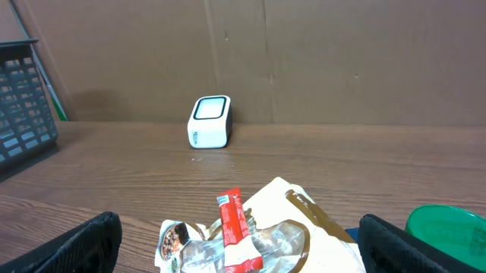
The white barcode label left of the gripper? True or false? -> True.
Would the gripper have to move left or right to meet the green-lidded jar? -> Right.
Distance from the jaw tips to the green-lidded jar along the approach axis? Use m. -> 0.080 metres.
